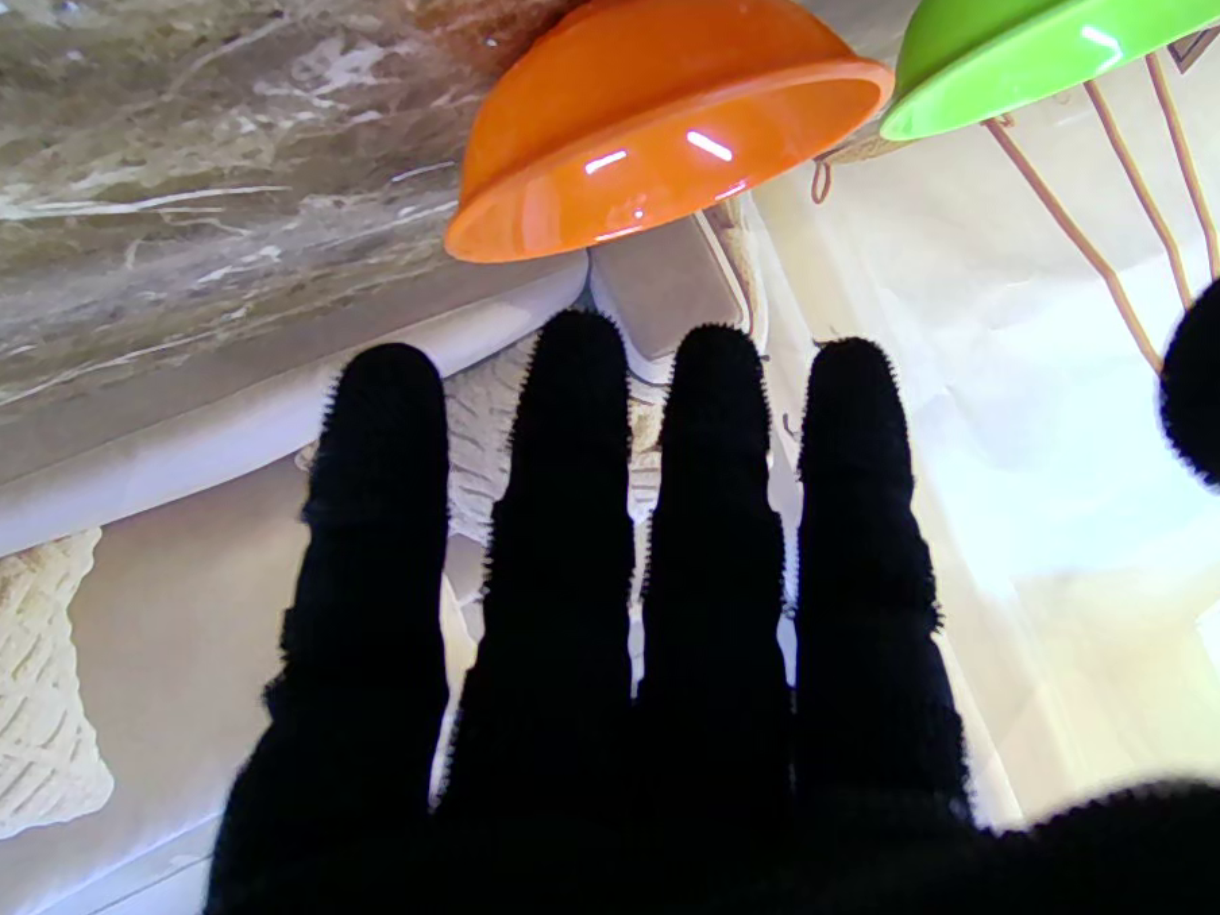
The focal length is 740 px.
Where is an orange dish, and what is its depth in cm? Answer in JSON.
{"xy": [636, 128], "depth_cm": 17.4}
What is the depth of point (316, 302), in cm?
45.5
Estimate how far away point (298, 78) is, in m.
0.194
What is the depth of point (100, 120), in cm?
18.1
